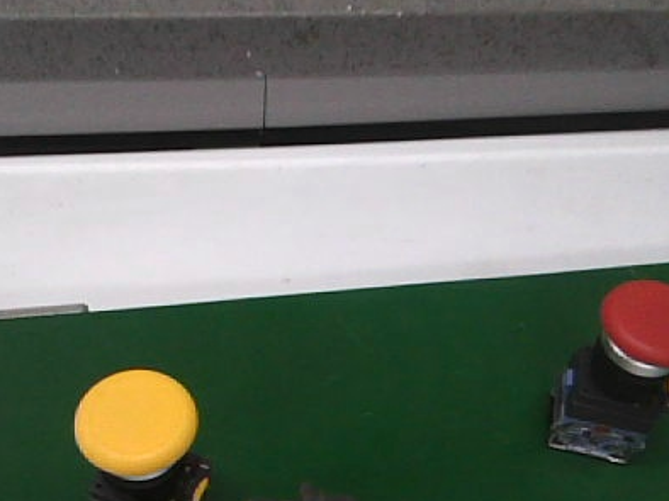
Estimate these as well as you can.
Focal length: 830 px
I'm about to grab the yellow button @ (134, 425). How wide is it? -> 39 mm
